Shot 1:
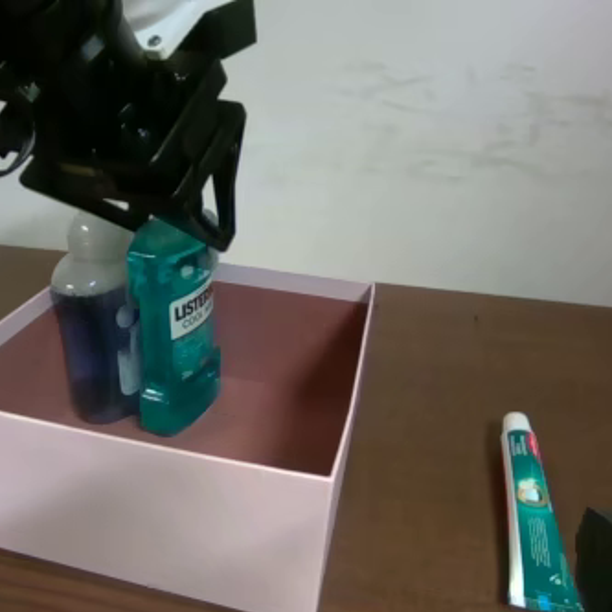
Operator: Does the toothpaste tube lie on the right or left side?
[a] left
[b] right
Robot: b
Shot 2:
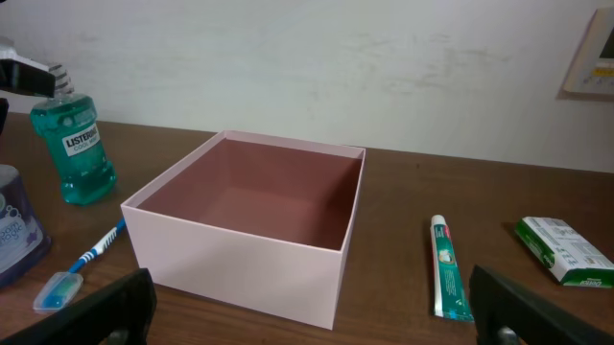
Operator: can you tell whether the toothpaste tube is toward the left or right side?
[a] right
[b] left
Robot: a
